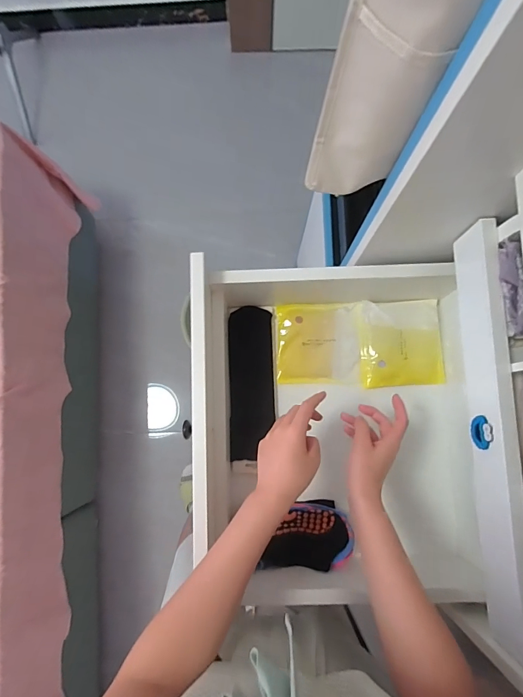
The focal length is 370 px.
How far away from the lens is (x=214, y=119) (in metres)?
1.84

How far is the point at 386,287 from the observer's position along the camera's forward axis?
76.8cm

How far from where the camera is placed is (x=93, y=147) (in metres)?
1.70

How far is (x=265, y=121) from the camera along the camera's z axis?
183.4 centimetres

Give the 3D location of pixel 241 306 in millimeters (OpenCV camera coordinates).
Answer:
(-35, -69, 642)

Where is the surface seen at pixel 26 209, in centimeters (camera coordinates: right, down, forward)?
(-56.2, -32.6, 89.7)

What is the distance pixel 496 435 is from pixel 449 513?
0.760 ft

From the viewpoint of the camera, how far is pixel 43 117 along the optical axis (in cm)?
155.3

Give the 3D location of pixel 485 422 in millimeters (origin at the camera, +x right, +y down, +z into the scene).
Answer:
(255, 87, 421)

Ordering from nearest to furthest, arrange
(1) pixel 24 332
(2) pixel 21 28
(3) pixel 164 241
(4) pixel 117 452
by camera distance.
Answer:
(1) pixel 24 332, (4) pixel 117 452, (2) pixel 21 28, (3) pixel 164 241

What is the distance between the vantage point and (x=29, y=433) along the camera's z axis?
0.86 metres

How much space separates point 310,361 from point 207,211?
1587 millimetres

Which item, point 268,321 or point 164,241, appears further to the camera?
point 164,241

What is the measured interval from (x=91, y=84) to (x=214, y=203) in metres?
0.68

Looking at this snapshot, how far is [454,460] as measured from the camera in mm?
592

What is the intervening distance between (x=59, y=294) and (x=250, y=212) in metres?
1.22

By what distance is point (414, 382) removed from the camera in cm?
62.6

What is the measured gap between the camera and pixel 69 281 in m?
1.11

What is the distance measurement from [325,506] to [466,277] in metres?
0.38

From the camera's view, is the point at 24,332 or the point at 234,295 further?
the point at 24,332

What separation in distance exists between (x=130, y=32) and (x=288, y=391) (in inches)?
69.87

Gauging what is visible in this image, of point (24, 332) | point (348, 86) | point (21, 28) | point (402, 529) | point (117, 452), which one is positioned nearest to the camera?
point (348, 86)

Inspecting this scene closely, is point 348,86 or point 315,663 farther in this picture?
point 315,663
